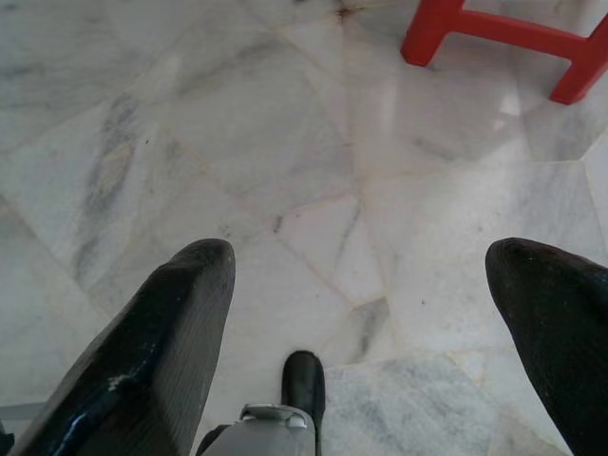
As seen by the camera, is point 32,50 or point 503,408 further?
point 32,50

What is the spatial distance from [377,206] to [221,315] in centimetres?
63.1

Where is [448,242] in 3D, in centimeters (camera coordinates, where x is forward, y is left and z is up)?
(67.7, -26.6, -3.5)

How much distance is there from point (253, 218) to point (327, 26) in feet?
1.494

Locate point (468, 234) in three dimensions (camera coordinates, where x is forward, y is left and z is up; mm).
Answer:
(680, -303, -20)

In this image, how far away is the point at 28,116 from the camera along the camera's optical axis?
85.2 cm

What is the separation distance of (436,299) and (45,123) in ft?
2.870

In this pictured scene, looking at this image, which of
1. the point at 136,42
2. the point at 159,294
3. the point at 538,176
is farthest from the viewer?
the point at 136,42

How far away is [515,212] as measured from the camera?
0.693 meters

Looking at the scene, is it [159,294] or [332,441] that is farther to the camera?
[332,441]

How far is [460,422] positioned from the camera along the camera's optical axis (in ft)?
2.016

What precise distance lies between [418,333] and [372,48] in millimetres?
581

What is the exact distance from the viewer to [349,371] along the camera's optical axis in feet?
2.122

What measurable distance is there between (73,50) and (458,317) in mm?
971

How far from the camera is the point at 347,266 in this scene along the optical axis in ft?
2.239

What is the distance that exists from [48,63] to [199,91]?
36.3cm

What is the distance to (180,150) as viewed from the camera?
0.775 meters

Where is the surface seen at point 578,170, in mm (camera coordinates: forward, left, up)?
(719, -528, 98)

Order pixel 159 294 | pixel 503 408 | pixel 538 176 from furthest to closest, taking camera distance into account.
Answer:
pixel 538 176
pixel 503 408
pixel 159 294

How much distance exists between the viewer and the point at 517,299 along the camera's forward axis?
88 mm

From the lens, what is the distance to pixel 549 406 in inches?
3.10

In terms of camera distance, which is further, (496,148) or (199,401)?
(496,148)

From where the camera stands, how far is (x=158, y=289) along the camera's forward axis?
70mm
